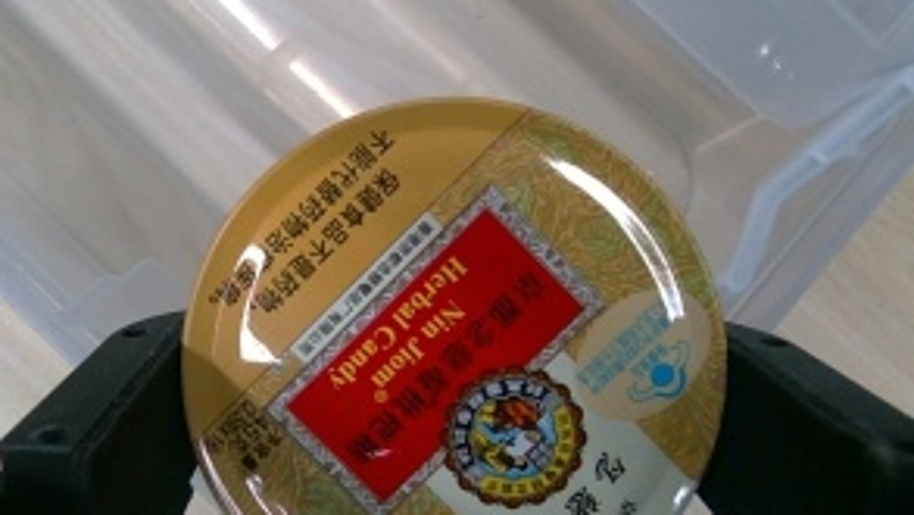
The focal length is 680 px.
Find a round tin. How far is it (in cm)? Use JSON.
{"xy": [453, 357], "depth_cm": 8.2}
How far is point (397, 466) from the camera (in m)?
0.08
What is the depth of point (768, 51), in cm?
25.2
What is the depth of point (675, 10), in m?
0.25
